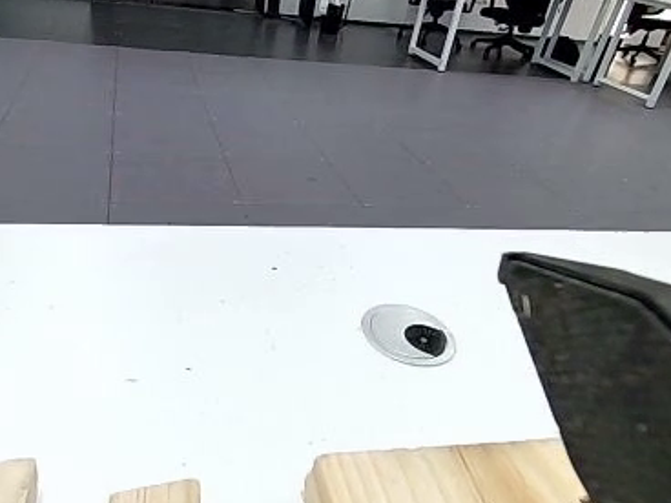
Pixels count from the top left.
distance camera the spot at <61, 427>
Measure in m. 0.263 metres
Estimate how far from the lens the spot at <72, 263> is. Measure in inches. 15.1 inches
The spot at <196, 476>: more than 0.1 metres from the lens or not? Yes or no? yes
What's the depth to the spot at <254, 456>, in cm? 27.3 centimetres
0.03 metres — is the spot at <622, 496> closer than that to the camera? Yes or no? no
